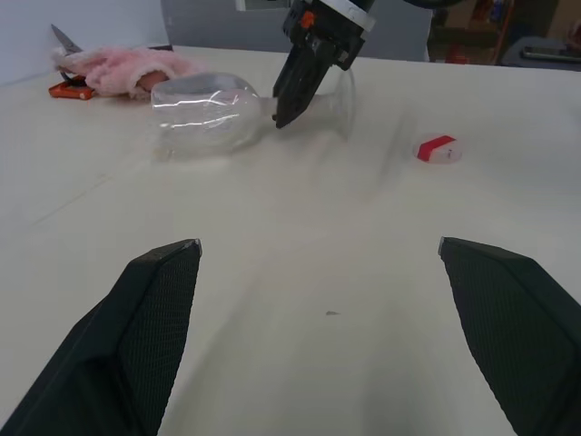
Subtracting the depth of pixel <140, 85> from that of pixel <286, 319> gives -27.1 cm.
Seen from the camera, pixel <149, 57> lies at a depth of 46.0 cm.
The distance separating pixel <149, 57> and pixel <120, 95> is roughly 8.2 cm.
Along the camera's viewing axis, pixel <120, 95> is 50.6 cm out.
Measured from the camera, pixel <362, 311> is 18.9 cm away.
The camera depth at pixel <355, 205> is 26.7 cm.
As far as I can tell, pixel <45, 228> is 25.9 cm from the camera.
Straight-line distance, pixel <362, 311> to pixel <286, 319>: 4.0 cm.
